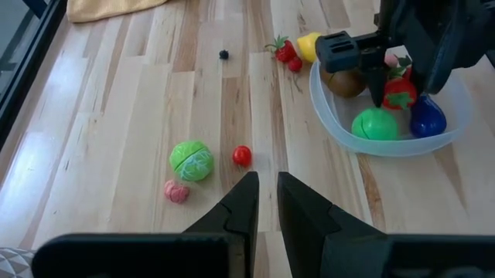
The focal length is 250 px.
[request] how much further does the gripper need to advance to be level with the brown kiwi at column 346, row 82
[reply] roughly 9.5 inches
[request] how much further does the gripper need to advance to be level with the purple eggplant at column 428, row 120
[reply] roughly 7.5 inches
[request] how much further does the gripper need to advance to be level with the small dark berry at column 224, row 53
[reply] roughly 12.7 inches
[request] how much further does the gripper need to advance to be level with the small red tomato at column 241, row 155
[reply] roughly 7.5 inches
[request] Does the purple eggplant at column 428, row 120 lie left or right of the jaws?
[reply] right
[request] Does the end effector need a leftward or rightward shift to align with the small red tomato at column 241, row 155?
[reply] left
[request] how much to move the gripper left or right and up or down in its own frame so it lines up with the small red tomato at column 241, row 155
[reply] left: 0.8 inches, down: 2.7 inches
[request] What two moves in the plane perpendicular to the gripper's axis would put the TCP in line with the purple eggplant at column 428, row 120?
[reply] right: 8.0 inches, down: 0.9 inches
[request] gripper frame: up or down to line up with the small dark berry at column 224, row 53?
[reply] up
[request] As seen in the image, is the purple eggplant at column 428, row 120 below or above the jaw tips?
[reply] above
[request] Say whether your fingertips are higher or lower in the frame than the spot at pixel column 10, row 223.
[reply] higher
